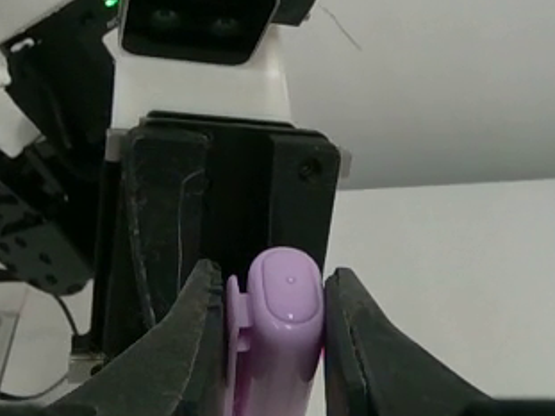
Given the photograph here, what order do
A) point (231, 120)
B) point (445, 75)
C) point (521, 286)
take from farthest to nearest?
point (445, 75), point (521, 286), point (231, 120)

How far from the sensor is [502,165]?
37.75 inches

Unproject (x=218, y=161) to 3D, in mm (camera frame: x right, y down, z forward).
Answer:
(-17, -13, 202)

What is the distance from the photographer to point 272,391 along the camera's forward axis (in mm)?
128

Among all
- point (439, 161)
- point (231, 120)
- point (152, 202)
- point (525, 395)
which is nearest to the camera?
point (152, 202)

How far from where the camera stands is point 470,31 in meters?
0.822

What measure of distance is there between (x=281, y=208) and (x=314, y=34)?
645 millimetres

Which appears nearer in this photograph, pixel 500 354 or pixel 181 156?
pixel 181 156

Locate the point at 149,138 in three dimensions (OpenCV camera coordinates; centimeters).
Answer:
(-3.5, -1.9, 19.0)

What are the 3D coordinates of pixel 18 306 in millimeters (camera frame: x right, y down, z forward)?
(-251, 95, 686)

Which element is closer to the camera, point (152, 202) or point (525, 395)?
point (152, 202)

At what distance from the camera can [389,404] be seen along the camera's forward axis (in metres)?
0.079

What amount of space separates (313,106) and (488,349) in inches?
14.86

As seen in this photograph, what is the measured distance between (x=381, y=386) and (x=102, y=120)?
21.6 centimetres

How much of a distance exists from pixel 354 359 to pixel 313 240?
109 mm

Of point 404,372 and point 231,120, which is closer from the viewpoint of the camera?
point 404,372

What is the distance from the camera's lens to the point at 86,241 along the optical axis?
0.318 meters

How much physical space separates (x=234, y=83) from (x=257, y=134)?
0.020m

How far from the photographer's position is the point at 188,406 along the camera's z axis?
8.2cm

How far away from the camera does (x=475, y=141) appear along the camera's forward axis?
0.930 m

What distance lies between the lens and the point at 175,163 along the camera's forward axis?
191 mm

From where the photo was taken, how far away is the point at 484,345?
648 millimetres

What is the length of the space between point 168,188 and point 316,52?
669mm
